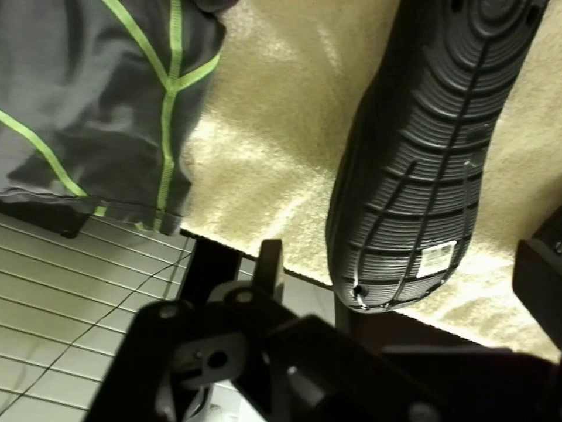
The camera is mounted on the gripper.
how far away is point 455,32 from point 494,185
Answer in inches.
6.5 inches.

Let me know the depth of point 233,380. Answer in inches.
4.6 inches.

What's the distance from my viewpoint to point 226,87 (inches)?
12.1 inches.

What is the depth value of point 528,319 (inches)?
16.8 inches.

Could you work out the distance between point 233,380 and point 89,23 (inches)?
9.1 inches.

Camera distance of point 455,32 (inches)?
8.4 inches.

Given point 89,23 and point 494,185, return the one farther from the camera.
Point 494,185.

